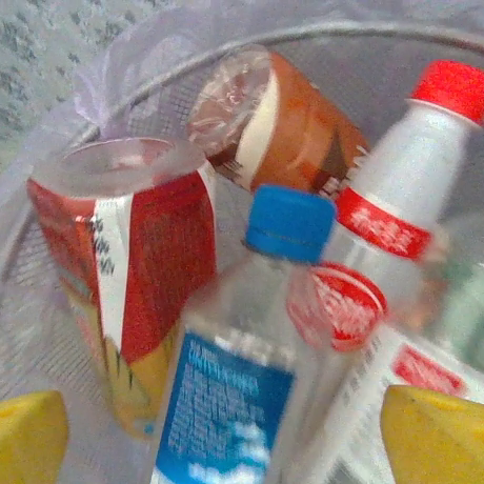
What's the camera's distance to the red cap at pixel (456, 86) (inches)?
Around 6.3in.

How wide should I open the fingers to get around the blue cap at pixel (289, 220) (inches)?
Around 1.1in, I'd say.

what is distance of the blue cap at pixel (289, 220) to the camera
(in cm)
The camera is 13.8cm from the blue cap at pixel (289, 220).

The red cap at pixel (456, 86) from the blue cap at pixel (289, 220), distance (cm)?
9.0cm

